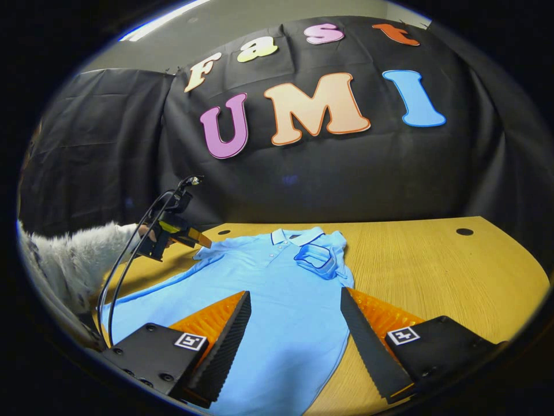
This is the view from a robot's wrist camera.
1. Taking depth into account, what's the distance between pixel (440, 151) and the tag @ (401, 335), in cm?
Looks like 68.3 centimeters.
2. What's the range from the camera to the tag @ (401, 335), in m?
Roughly 0.051 meters.
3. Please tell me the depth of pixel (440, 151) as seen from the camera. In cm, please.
The camera is 41.1 centimeters from pixel (440, 151).
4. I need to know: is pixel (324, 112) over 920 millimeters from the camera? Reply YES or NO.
NO.
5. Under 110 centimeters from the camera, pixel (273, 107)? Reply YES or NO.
YES.
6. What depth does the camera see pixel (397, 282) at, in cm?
Roughly 24.1 centimeters.
